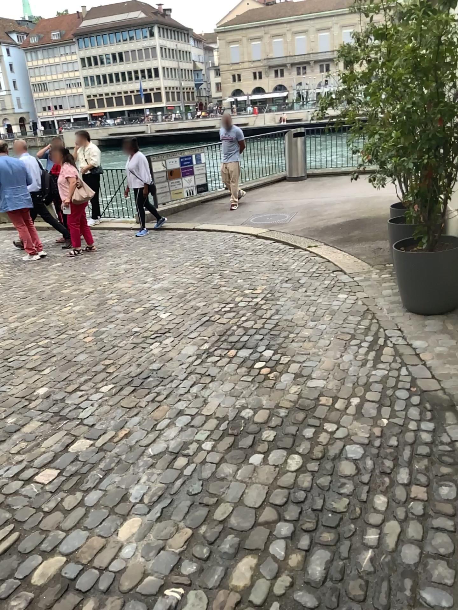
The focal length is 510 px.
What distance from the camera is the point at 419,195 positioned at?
153 inches

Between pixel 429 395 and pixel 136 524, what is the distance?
1786 mm

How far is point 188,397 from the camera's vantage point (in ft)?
10.2

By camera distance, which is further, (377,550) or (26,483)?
(26,483)

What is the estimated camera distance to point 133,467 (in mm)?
2506

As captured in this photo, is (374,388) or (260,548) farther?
(374,388)

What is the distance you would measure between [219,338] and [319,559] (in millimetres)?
2205

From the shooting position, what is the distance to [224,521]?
2.12 m

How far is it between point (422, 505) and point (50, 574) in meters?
1.52

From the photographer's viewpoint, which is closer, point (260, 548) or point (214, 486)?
point (260, 548)

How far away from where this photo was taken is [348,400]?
2951mm

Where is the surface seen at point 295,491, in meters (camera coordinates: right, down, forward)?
(0.30, 0.86, 2.26)

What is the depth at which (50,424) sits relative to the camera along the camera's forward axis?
295 centimetres

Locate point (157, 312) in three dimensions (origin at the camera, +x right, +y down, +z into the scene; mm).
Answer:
(-647, 127, 4645)

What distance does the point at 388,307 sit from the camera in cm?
428

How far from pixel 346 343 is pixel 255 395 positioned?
97 centimetres

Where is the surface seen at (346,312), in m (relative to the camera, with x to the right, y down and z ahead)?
(0.99, 0.12, 4.27)

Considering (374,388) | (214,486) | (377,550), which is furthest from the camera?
(374,388)

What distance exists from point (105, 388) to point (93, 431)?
51 centimetres

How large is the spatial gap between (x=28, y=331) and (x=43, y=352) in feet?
1.90

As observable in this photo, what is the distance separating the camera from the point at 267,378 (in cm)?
328

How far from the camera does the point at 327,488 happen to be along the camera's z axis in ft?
7.42

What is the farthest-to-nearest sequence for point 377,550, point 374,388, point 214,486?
point 374,388
point 214,486
point 377,550
